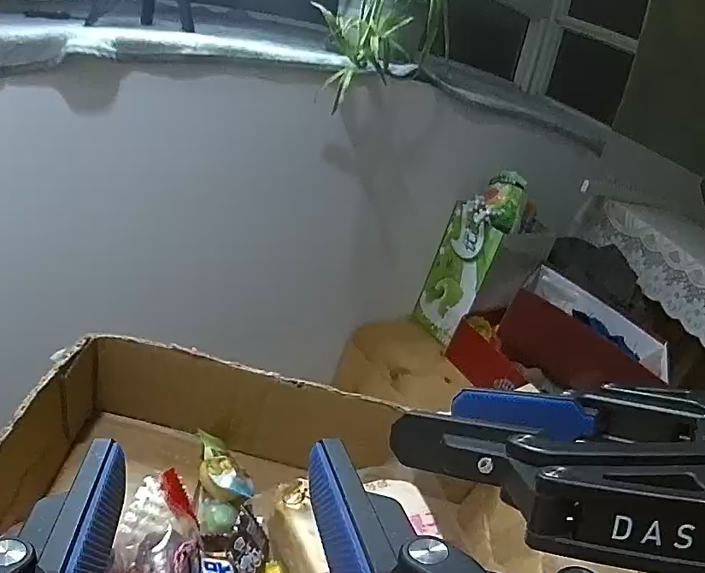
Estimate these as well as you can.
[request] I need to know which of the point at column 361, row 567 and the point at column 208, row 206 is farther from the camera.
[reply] The point at column 208, row 206.
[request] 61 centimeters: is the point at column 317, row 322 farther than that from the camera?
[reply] Yes.
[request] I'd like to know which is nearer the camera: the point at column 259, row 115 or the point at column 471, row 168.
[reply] The point at column 259, row 115.
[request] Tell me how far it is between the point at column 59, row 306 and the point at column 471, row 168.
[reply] 68.8 centimeters.
